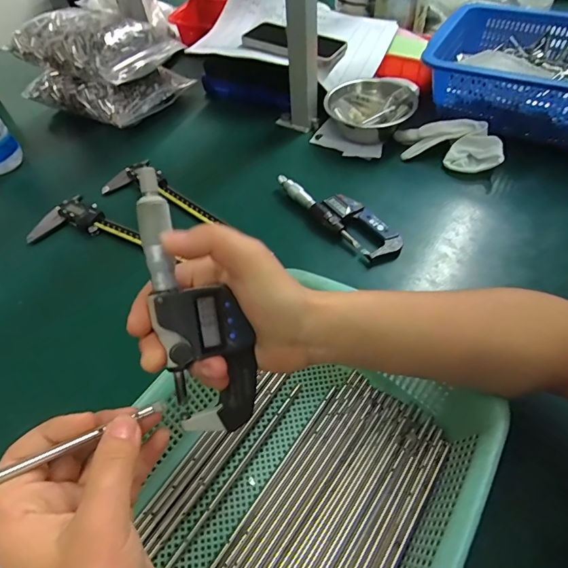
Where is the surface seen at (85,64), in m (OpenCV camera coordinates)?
(-0.296, -0.327, 0.584)

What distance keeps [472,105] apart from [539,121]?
3.41 inches

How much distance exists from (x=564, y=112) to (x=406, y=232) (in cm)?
26.4

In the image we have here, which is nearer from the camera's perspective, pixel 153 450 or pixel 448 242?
pixel 153 450

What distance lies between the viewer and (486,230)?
0.47 meters

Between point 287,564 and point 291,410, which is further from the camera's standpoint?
point 291,410

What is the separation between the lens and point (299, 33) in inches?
19.97

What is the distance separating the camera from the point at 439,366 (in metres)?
0.24

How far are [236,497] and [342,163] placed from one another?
1.427 feet

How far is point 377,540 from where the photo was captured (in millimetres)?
274

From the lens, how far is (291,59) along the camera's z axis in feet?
1.78

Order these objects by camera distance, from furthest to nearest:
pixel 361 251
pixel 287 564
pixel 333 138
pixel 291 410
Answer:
1. pixel 333 138
2. pixel 361 251
3. pixel 291 410
4. pixel 287 564

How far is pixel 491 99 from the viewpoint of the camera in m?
0.52

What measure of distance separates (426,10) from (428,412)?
720 millimetres

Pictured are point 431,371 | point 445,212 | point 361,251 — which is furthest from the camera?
point 445,212

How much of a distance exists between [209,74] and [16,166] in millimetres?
358

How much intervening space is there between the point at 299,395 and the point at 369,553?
0.414 ft

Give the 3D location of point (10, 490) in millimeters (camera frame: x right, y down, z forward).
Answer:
(-125, 94, 179)

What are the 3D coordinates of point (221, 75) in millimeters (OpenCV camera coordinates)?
(-109, -362, 680)

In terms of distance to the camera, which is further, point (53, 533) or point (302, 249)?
point (302, 249)

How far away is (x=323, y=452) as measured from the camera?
31.2 centimetres

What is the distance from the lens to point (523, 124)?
535 millimetres

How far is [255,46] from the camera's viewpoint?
609mm
